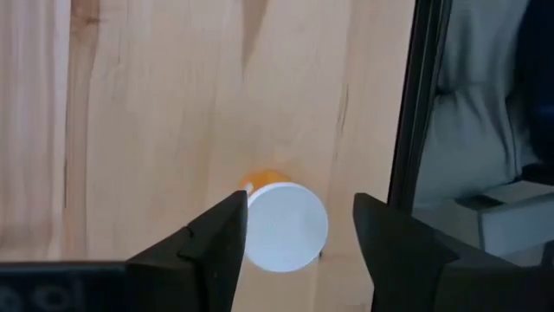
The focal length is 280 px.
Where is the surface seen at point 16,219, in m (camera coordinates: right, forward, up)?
(-0.161, 0.170, -0.037)

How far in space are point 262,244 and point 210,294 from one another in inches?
2.86

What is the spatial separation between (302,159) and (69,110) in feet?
0.498

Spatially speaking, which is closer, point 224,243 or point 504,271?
point 504,271

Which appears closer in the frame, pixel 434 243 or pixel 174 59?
pixel 434 243

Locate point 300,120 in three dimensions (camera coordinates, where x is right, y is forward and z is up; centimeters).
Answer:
(1.5, 20.1, 2.7)

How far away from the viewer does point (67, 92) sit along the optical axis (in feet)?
0.550

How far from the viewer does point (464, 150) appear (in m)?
0.504

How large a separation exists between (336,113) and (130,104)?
0.456ft

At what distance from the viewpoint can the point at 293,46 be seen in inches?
7.60

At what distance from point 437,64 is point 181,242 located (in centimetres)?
22.7

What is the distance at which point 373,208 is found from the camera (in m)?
0.090

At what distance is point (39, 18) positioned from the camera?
160mm

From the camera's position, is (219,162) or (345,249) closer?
(219,162)

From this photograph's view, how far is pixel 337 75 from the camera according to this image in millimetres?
202

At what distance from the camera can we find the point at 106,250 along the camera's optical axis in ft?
0.602

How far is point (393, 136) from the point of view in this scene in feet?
0.716
